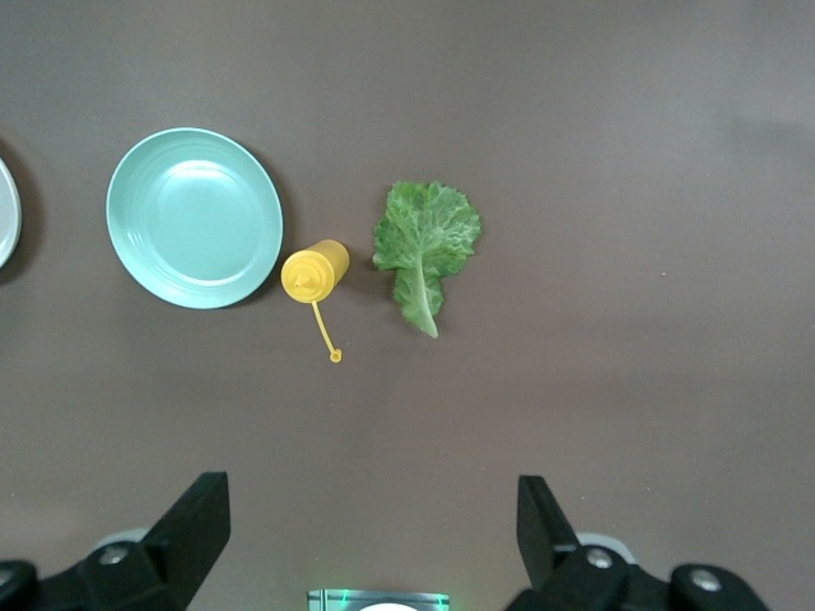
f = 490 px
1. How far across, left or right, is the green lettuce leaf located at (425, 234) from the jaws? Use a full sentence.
The lateral shift required before the jaws line up with the green lettuce leaf located at (425, 234) is 3.1 cm to the right.
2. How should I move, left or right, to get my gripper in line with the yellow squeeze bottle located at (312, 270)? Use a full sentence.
To line up with the yellow squeeze bottle located at (312, 270), the gripper must shift left.
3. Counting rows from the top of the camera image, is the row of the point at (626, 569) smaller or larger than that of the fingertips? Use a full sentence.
The row number is larger for the point at (626, 569).
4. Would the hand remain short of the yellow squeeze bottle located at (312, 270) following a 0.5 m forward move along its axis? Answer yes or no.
No
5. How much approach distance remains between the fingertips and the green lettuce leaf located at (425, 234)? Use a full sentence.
The fingertips would draw level with the green lettuce leaf located at (425, 234) after a forward move of 40.0 cm.
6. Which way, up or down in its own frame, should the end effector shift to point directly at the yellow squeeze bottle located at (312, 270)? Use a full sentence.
To aim directly at the yellow squeeze bottle located at (312, 270), the end effector must shift, in its own frame, up.
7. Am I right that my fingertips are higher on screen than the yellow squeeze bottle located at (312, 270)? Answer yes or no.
No.
